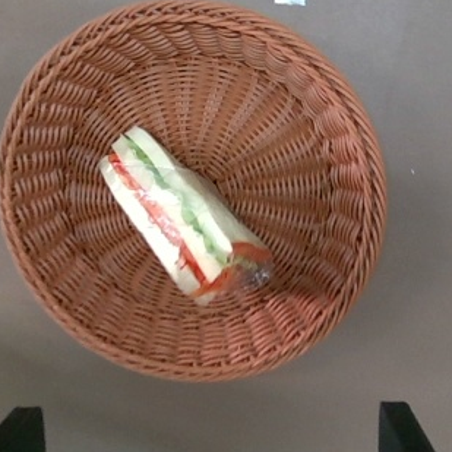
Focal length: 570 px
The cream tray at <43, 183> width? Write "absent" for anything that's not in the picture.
absent
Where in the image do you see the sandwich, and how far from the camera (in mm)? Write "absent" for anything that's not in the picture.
<183, 218>, 388 mm
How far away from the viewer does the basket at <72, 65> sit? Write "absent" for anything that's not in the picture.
The estimated depth of the basket at <72, 65> from the camera is 404 mm.
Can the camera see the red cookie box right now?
no
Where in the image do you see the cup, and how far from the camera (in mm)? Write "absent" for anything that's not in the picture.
absent
